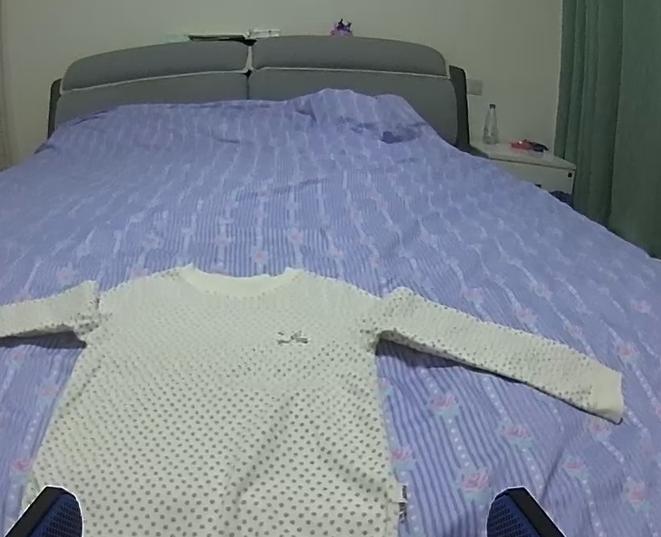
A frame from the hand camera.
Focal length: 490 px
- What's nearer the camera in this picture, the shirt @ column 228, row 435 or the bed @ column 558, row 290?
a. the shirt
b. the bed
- a
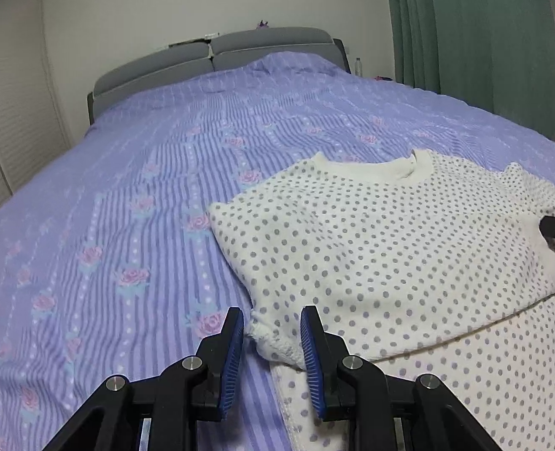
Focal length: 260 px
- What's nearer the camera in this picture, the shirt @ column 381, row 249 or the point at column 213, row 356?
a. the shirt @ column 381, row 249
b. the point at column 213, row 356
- b
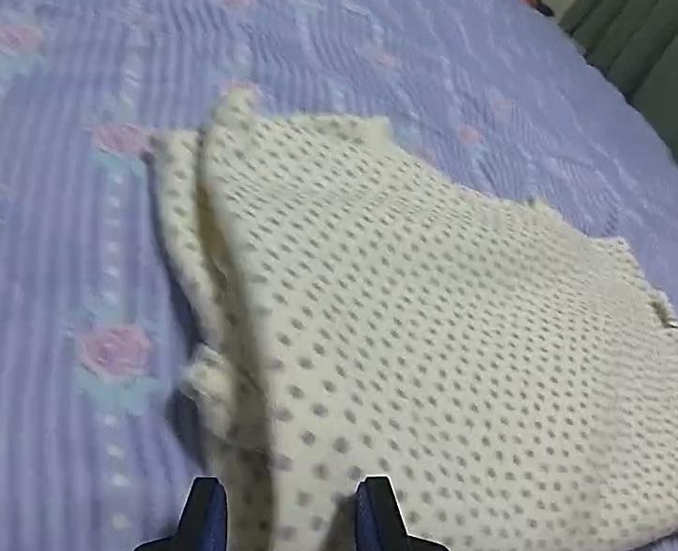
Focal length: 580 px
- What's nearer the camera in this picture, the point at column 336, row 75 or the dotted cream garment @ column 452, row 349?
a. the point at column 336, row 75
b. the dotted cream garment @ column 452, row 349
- b
